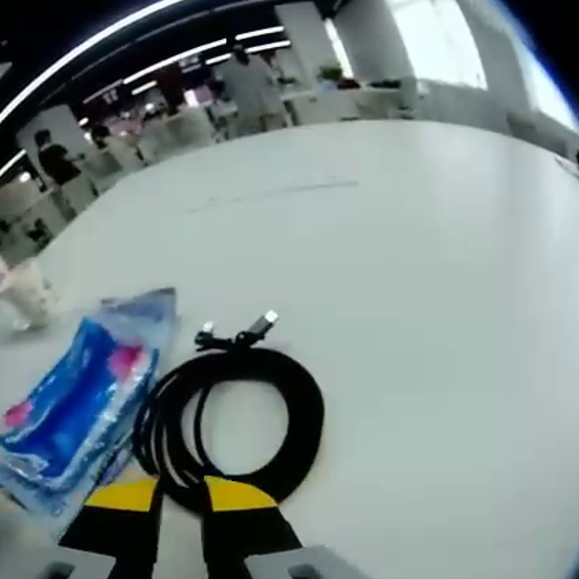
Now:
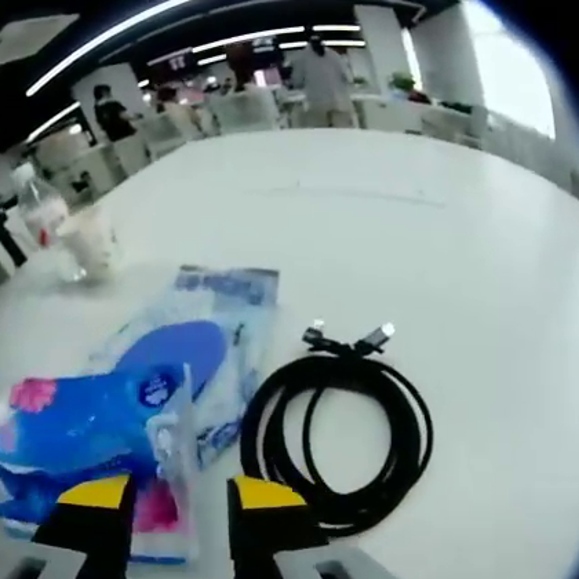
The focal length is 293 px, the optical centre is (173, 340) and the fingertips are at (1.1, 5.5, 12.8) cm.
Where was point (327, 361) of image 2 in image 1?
[218, 358]
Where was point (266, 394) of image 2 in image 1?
[160, 400]
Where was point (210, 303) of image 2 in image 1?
[123, 329]
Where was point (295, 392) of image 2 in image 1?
[192, 392]
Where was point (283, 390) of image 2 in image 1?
[176, 393]
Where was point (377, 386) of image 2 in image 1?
[267, 372]
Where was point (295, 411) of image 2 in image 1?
[189, 410]
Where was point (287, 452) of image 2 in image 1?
[186, 449]
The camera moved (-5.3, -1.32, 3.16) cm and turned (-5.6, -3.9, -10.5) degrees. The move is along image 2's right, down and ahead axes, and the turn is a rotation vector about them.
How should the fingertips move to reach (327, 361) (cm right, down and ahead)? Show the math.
In image 1: (218, 358)
Lens distortion: too large to triangulate
Estimated depth ≈ 16.0 cm
Right of the camera ≈ 9.3 cm
Down from the camera ≈ 1.3 cm
From the fingertips = (right, down, depth) − fingertips = (9.3, 1.3, 16.0) − (1.1, 5.5, 12.8) = (8.2, -4.2, 3.2) cm
Would closing now pinch that exact spot? no
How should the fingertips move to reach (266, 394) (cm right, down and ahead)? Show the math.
In image 1: (160, 400)
Lens distortion: small
Without the rotation = (160, 400) rotated by (5.6, 3.9, 10.5) degrees = (172, 369)
Parallax in x = 172 − 266 = -94 px
Pixels from centre = 172 − 173 = -1 px
Depth = (focal length × move right − pixels from centre × move ahead) ÷ parallax = (293 × (-5.3) − (-1) × 3.16) ÷ (-94) = (-1552.9 − (-3.16)) ÷ (-94) = -1549.74 ÷ (-94) = 16.5 cm
Right of the camera ≈ 5.5 cm
Down from the camera ≈ 3.2 cm
From the fingertips = (right, down, depth) − fingertips = (5.5, 3.2, 16.5) − (1.1, 5.5, 12.8) = (4.4, -2.3, 3.7) cm
Would closing now pinch that exact spot? no
